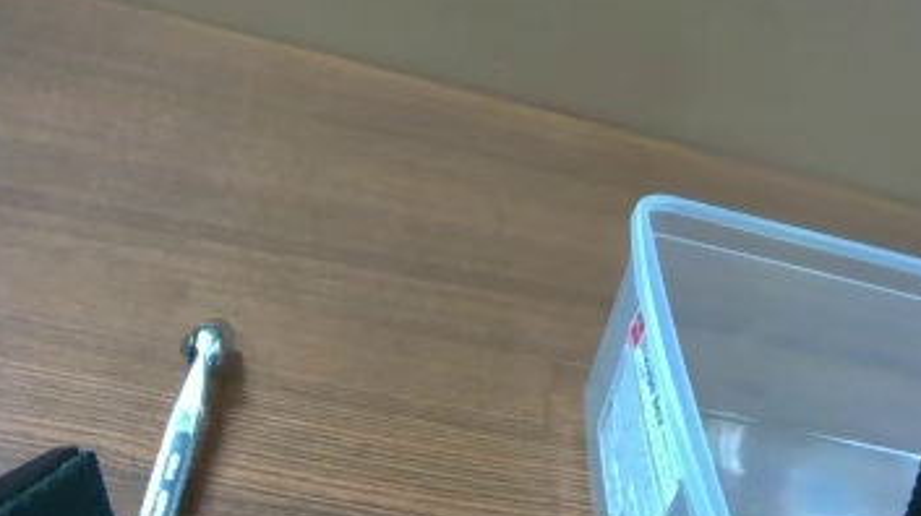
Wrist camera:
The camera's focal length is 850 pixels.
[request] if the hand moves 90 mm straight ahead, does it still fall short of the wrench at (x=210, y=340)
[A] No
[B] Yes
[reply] B
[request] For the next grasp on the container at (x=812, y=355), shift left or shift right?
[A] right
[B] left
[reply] A
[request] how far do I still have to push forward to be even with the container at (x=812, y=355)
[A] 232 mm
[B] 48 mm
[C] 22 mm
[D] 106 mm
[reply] A
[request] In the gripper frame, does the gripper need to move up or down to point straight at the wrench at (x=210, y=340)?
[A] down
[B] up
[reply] A
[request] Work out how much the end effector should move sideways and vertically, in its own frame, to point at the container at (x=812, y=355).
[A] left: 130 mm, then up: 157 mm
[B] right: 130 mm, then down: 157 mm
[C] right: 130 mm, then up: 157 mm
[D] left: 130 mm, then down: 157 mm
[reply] B
